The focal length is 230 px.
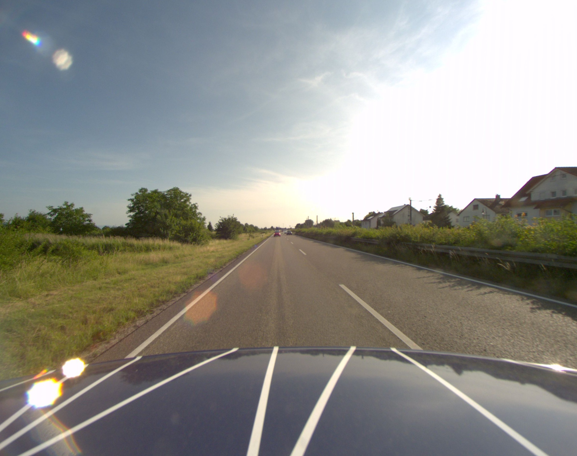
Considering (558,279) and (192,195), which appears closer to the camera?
(558,279)

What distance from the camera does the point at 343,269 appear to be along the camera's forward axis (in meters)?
9.45

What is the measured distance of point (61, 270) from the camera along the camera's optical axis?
29.3 feet

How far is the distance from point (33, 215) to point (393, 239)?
6716cm

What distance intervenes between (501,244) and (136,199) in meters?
41.8

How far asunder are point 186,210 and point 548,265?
41766 mm

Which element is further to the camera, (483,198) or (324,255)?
(483,198)

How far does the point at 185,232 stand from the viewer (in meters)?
29.9

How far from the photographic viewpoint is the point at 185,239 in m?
29.7

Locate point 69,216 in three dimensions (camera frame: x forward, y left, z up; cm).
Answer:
(3393, 3438, 173)

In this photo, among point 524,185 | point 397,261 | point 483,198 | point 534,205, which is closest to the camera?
point 397,261

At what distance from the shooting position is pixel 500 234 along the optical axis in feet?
27.4

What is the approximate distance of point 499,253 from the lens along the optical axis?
23.5 feet

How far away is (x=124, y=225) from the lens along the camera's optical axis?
35.9m

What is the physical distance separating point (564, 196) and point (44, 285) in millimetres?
56002

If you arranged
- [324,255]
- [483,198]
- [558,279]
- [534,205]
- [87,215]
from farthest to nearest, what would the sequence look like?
1. [483,198]
2. [534,205]
3. [87,215]
4. [324,255]
5. [558,279]

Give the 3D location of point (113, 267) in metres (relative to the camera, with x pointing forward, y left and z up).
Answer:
(11.01, 8.90, -1.99)

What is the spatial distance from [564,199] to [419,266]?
4248 cm

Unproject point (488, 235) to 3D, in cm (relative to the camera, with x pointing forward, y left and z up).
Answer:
(837, -694, -27)

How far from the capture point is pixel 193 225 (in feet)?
96.7

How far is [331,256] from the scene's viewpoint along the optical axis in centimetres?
1386

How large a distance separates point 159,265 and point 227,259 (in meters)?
4.01
